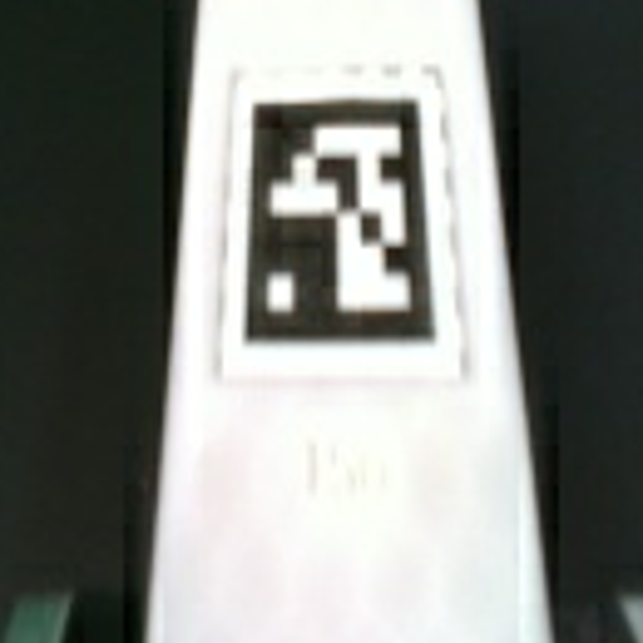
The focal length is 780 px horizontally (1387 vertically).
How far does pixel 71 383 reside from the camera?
118 mm

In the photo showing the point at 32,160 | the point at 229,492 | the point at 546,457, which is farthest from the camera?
the point at 32,160

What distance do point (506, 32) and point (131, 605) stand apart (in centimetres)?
8.8

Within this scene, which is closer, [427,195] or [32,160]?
[427,195]

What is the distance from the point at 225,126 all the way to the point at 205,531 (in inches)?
0.99

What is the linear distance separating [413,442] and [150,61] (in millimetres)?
92

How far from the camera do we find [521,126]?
13.6 centimetres

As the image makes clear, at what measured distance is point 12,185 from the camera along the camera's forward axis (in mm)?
132

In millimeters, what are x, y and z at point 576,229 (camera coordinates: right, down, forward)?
(41, -8, 128)

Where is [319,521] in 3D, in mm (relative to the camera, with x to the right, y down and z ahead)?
(0, 9, 65)

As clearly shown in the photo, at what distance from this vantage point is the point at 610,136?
135 mm

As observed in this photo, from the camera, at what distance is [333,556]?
6.4cm

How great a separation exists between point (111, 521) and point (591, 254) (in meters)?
0.077

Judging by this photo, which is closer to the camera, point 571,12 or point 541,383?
point 541,383

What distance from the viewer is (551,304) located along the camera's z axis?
12.3cm

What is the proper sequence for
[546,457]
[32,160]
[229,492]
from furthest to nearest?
1. [32,160]
2. [546,457]
3. [229,492]

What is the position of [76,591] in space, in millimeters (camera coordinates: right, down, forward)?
(-33, 21, 107)

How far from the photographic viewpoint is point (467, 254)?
73 mm

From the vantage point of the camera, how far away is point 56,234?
12.8 centimetres

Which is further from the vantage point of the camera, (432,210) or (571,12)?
(571,12)

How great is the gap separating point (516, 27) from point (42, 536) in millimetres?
96

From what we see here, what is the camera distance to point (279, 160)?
0.252ft

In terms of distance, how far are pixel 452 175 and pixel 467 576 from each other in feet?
0.075
